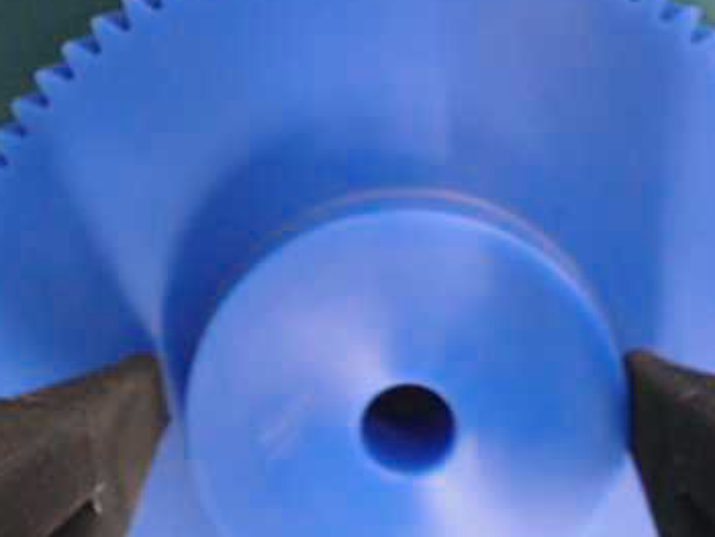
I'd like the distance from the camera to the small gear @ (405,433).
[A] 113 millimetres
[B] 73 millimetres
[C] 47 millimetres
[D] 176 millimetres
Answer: D
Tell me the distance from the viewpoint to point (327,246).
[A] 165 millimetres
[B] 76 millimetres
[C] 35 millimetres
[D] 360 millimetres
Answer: A
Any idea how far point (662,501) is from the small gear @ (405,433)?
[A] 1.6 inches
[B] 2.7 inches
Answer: A
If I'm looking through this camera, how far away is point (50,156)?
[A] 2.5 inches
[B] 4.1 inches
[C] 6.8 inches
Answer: C
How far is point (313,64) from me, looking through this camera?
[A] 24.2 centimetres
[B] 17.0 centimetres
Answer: B
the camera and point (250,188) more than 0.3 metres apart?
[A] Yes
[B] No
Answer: B
